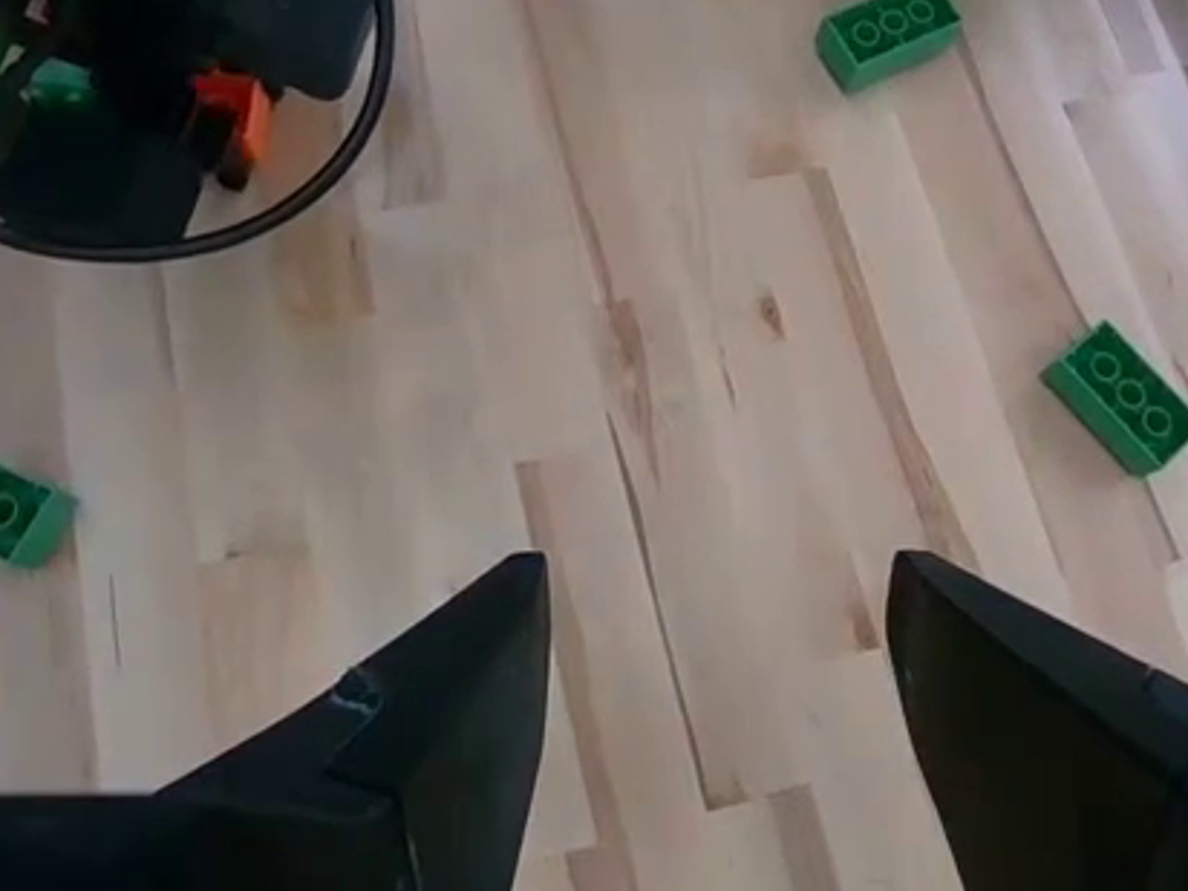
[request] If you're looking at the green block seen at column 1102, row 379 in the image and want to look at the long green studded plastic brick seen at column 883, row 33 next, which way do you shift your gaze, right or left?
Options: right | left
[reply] left
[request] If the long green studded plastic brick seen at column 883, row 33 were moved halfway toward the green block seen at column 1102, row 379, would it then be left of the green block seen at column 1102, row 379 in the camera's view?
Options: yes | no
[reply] yes
